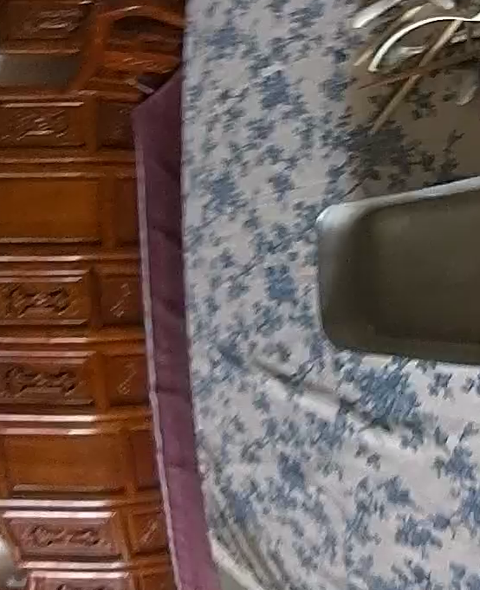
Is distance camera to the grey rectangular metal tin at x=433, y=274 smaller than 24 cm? No.
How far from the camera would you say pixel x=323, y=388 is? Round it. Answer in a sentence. Pixel x=323, y=388 sits 56 cm from the camera.
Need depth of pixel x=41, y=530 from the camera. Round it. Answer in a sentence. The estimated depth of pixel x=41, y=530 from the camera is 144 cm.
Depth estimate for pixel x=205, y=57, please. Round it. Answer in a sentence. The distance from the camera to pixel x=205, y=57 is 79 cm.
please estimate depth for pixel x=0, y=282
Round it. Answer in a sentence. Pixel x=0, y=282 has a depth from the camera of 139 cm.
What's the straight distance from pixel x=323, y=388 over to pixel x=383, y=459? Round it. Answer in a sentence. The distance separating pixel x=323, y=388 and pixel x=383, y=459 is roughly 11 cm.
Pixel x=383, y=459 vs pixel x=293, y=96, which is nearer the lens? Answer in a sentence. Pixel x=383, y=459 and pixel x=293, y=96 differ in depth, and the closer of them is pixel x=383, y=459.
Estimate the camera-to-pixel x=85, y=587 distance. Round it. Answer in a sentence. Looking through the camera, pixel x=85, y=587 is about 147 cm away.
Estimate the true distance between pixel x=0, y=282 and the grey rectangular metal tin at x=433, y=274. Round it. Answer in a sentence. The grey rectangular metal tin at x=433, y=274 lies at a distance from pixel x=0, y=282 of about 128 cm.
